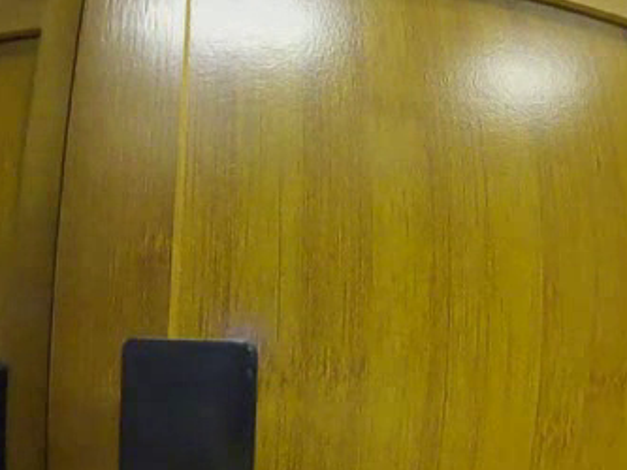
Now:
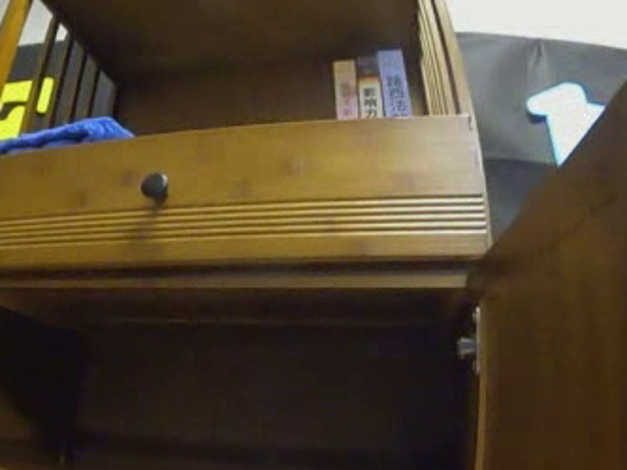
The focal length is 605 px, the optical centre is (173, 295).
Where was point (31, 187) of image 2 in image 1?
out of view
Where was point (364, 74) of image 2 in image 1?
out of view
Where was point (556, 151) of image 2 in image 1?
out of view
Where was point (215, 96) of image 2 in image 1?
out of view
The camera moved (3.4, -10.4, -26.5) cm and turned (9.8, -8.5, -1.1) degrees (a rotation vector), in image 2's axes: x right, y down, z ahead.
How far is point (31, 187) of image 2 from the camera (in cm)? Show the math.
In image 1: out of view, so can't triangulate
Depth ≈ 61.7 cm
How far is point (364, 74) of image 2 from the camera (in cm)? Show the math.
In image 1: out of view, so can't triangulate
Depth ≈ 78.4 cm
